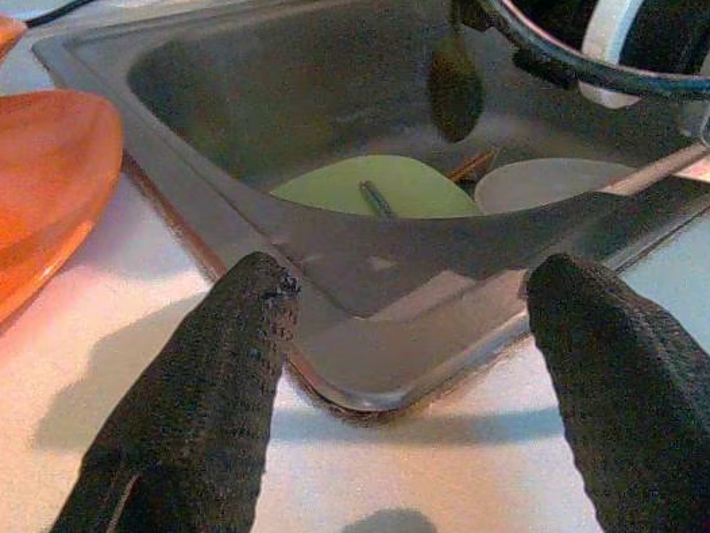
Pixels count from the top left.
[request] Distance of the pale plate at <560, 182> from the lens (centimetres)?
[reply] approximately 48.3cm
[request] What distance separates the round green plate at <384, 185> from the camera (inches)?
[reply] approximately 20.8in
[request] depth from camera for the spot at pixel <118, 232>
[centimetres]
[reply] approximately 21.0cm
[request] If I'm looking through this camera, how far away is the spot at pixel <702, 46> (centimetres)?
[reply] approximately 15.0cm
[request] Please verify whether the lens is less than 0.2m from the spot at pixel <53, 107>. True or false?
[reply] false
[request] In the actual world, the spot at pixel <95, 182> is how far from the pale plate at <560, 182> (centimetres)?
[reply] approximately 39.4cm
